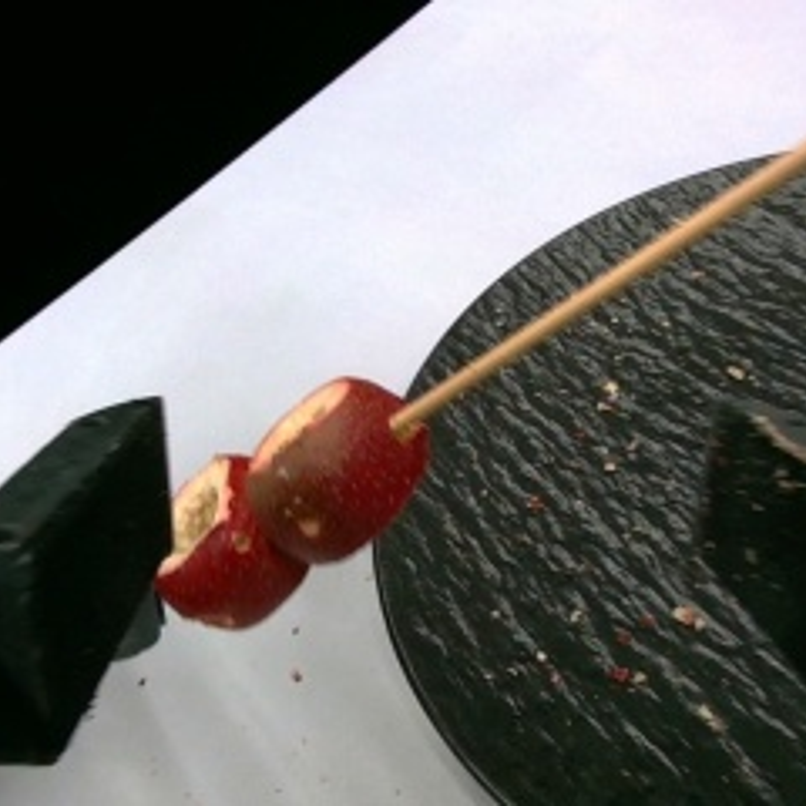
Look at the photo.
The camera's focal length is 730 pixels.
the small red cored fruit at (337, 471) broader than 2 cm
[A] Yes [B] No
A
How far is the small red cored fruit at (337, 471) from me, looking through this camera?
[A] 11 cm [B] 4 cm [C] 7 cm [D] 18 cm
A
